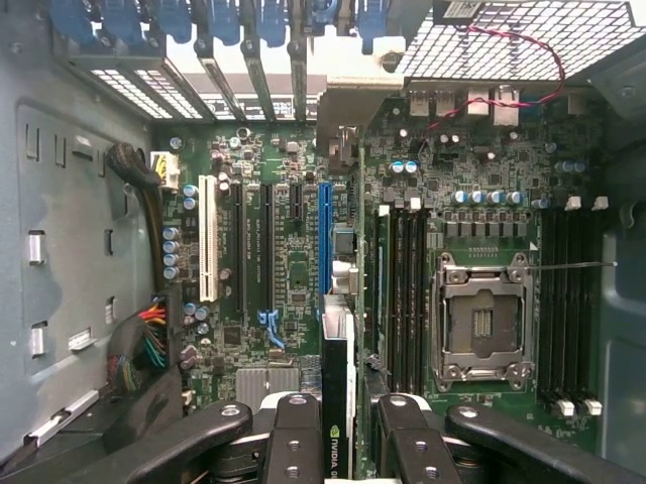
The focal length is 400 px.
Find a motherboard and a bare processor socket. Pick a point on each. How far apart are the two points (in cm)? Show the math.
Motherboard: at (293, 282), depth: about 28.6 cm
Bare processor socket: at (479, 323), depth: about 29.0 cm
Offset in the image plane: about 14.0 cm
Depth offset = 29.0 - 28.6 = 0.4 cm
Total distance = sqrt(offset in the image plane^2 + depth offset^2) = sqrt(14.0^2 + 0.4^2) = 14.0 cm
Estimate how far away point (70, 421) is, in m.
0.177
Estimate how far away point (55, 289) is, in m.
0.175
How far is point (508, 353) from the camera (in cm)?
29.1
